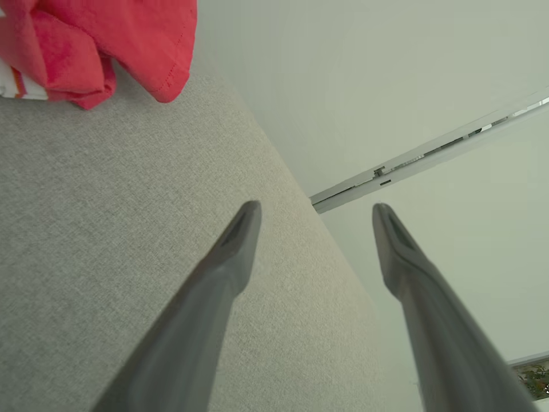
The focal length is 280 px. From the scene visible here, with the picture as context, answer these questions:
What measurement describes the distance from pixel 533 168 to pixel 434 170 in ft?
0.947

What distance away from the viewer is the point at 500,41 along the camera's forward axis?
0.599 m

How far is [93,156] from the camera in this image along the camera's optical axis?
0.196 m

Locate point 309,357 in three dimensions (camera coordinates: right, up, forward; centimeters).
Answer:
(3.9, -16.7, 30.9)

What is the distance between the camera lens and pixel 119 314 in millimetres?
176

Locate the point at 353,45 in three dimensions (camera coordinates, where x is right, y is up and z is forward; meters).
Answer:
(0.197, 0.407, 0.675)

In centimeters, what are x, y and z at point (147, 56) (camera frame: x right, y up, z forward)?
(-9.2, 10.9, 20.8)

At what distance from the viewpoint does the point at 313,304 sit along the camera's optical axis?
36.0 cm

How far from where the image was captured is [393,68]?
682 mm

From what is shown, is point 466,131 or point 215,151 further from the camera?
point 466,131

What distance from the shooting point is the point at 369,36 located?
657 millimetres

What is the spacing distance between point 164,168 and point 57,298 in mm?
119

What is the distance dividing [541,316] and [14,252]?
1.524 meters

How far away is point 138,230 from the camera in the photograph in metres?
0.203

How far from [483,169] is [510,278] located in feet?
1.573

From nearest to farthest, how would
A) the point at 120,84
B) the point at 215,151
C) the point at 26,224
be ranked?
the point at 26,224 → the point at 120,84 → the point at 215,151

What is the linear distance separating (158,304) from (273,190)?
0.741 feet

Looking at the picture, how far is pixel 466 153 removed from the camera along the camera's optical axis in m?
0.750

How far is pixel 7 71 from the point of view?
0.151 metres

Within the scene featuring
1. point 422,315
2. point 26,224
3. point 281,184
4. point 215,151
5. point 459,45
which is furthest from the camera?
point 459,45

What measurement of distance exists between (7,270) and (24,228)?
2.2cm

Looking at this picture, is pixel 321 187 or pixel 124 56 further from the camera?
pixel 321 187

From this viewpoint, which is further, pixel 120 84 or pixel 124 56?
pixel 120 84
